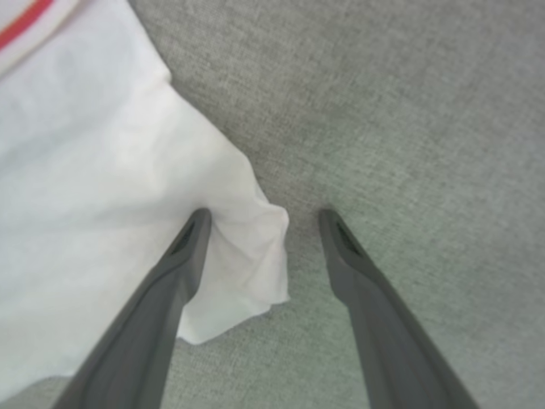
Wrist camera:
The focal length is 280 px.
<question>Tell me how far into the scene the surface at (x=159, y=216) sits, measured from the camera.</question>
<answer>around 9.3 centimetres</answer>
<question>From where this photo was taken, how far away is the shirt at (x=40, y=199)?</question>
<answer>around 8.2 centimetres</answer>
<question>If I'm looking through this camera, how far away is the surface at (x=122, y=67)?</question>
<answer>around 7.3 centimetres</answer>
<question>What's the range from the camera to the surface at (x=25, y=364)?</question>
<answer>around 10.5 centimetres</answer>
